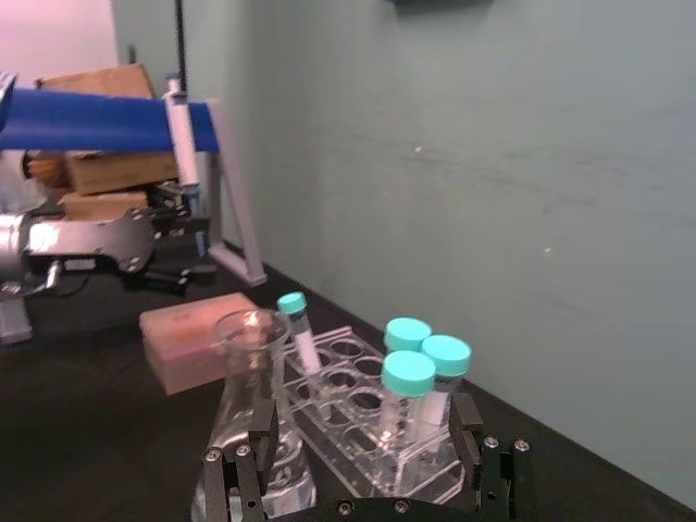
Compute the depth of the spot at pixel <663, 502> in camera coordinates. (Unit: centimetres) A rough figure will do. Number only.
34
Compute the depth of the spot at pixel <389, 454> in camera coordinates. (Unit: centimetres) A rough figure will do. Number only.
28
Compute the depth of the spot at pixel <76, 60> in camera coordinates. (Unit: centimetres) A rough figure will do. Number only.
239
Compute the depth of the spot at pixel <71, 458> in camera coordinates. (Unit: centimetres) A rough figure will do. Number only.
34
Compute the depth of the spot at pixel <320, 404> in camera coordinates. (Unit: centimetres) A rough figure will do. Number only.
38
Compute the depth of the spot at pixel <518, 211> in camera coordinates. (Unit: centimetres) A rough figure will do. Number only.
78
